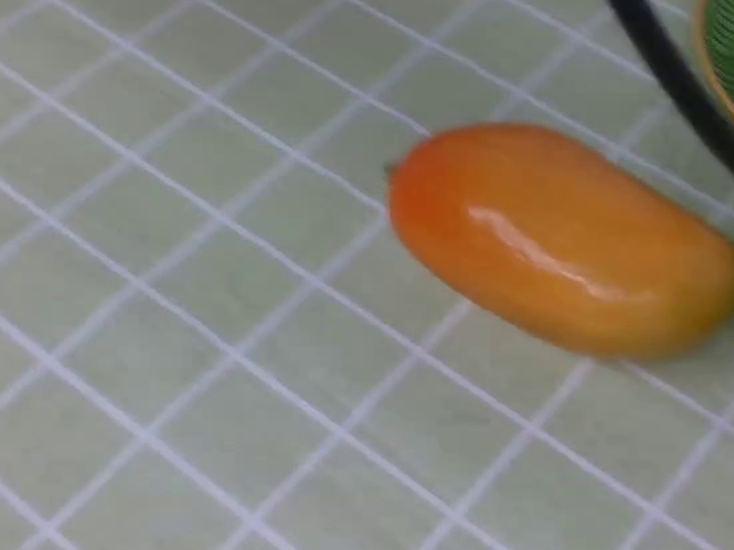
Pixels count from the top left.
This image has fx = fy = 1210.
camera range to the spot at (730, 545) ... 35.9 centimeters
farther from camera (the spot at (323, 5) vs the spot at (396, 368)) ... The spot at (323, 5)
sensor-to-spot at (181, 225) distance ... 45.2 centimeters
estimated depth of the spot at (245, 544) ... 37.3 centimeters
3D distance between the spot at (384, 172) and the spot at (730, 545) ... 18.9 centimeters
